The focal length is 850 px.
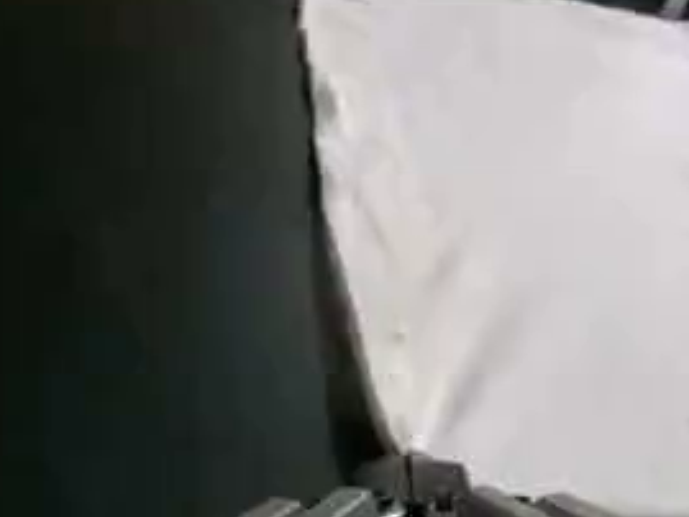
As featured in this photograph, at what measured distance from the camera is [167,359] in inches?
10.34

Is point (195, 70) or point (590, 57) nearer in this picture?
point (195, 70)

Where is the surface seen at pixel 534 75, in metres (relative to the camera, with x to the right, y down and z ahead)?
(0.111, -0.107, 0.494)

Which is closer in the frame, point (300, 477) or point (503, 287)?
point (300, 477)

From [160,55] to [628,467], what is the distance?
299mm

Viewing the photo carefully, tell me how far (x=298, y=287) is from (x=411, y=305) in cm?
4.1

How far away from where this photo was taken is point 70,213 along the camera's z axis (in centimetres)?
31.1

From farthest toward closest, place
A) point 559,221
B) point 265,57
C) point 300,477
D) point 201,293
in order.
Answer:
point 265,57 > point 559,221 > point 201,293 > point 300,477

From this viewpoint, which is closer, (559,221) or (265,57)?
(559,221)

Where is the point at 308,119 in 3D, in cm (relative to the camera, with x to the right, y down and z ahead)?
(-1.7, -6.6, 40.5)

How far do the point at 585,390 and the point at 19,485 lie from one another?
177 millimetres

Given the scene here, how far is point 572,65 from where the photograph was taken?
516mm

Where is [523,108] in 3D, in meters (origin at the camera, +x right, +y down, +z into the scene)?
(0.097, -0.081, 0.455)

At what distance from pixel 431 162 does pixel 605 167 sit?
0.311 feet

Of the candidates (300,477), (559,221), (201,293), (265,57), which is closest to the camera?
(300,477)

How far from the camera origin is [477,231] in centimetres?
35.0

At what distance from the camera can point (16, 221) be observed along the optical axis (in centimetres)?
30.2

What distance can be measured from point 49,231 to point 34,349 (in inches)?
2.36

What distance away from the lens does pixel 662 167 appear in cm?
42.9

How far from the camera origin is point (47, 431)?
232mm

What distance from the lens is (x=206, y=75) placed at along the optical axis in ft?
1.381

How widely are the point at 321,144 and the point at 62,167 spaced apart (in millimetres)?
111

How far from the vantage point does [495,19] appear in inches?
21.89
